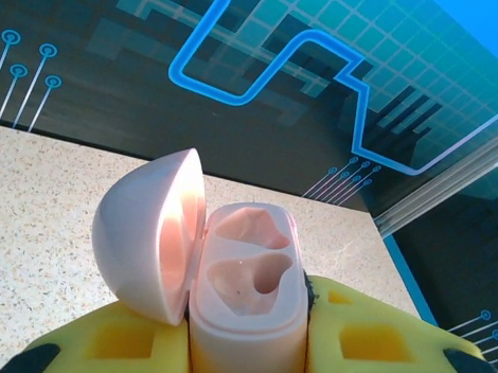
Please tell me how long the domed lid at (150, 218) is.
a: 5.8 centimeters
b: 2.8 centimeters
c: 0.6 centimeters
d: 1.3 centimeters
b
Estimate the domed lid at (150, 218)'s real width, not how big it looks in the image.
a: 3.7 centimeters
b: 1.9 centimeters
c: 7.2 centimeters
b
I need the actual distance from the domed lid at (150, 218) to the case at (233, 266), not the on-screen one.
1.8 centimeters
